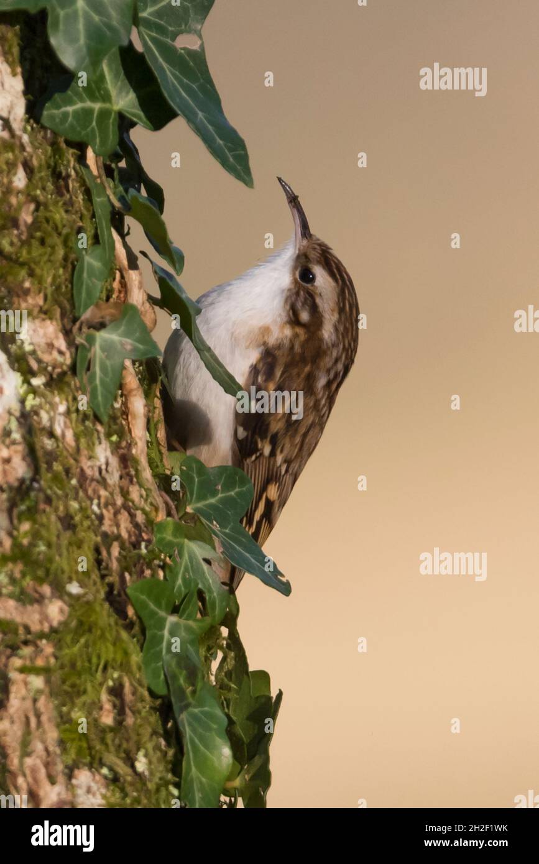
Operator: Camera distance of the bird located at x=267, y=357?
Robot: About 31.6 centimeters
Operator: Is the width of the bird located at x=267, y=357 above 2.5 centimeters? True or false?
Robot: True
